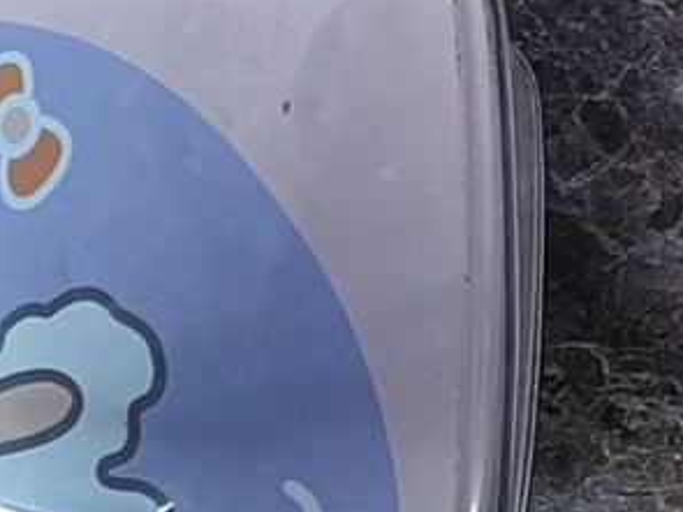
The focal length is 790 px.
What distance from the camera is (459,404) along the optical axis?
3.67 inches

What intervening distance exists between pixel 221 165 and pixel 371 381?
0.108 feet

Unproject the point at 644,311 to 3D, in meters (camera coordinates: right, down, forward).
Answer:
(0.059, 0.010, 0.146)

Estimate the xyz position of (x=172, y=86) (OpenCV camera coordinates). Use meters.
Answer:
(-0.022, -0.022, 0.101)

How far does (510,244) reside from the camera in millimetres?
96

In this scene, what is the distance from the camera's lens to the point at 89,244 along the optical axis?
0.105 metres

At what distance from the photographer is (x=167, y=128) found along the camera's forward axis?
4.00 inches

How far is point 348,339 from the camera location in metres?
0.096

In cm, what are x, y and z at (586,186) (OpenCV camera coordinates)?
(4.8, -1.3, 14.9)

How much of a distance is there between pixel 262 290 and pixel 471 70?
0.037 meters

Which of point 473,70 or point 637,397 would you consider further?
point 637,397

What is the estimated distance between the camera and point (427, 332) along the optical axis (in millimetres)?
94

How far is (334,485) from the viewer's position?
0.097 m

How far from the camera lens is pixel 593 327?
149 millimetres

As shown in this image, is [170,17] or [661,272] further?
[661,272]

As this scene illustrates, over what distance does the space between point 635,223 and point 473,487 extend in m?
0.074

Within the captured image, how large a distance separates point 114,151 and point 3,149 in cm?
2.0

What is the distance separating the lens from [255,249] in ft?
0.324

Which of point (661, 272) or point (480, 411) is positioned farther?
point (661, 272)
